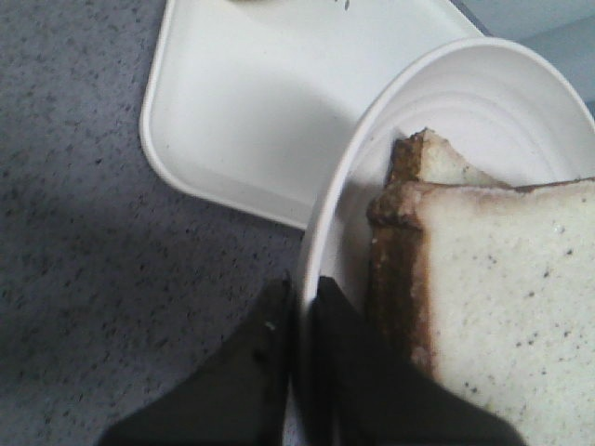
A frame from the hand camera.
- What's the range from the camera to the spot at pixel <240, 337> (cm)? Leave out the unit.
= 9.1
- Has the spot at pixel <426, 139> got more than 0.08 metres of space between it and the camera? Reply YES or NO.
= YES
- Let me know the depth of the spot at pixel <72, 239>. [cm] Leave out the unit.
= 20.2
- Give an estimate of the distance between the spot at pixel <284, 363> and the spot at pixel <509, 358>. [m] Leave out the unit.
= 0.080
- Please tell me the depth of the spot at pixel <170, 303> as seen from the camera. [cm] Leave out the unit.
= 22.5
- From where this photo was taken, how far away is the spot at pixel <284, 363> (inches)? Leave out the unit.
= 4.0
